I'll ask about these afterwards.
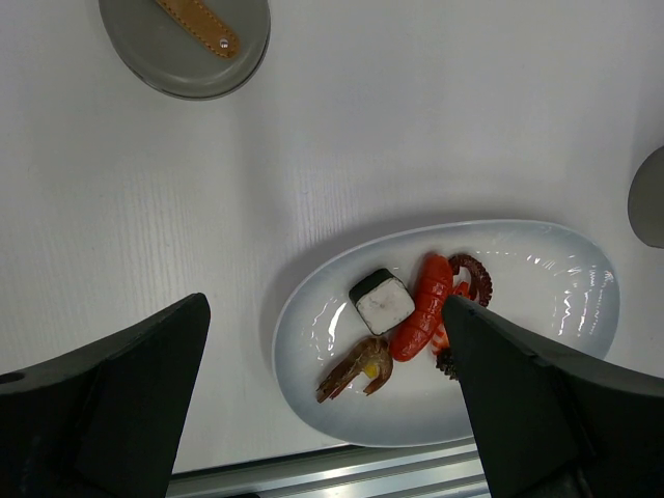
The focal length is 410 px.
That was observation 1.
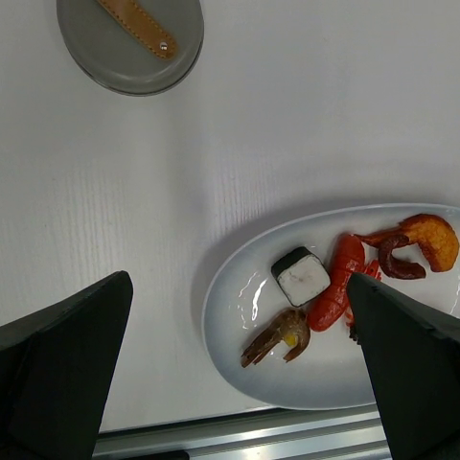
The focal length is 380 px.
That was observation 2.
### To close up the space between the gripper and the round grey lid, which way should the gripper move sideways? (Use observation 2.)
left

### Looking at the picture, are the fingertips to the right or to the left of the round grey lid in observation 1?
left

